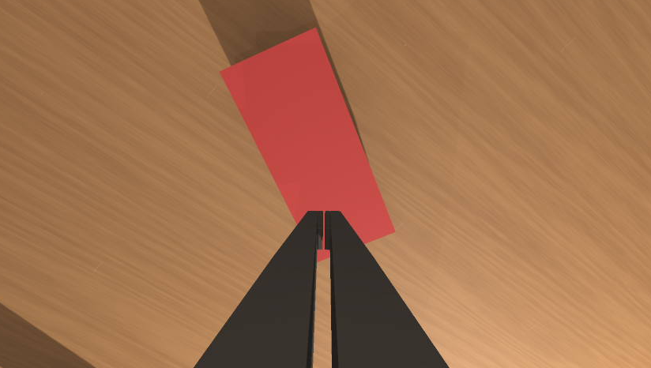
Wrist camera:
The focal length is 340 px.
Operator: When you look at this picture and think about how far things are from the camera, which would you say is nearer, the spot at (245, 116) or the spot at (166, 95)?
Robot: spot at (245, 116)
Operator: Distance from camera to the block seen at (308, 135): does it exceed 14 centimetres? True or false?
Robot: true
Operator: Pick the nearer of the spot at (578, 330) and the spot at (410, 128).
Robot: spot at (410, 128)
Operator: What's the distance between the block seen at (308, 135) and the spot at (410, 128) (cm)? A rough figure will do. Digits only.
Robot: 8
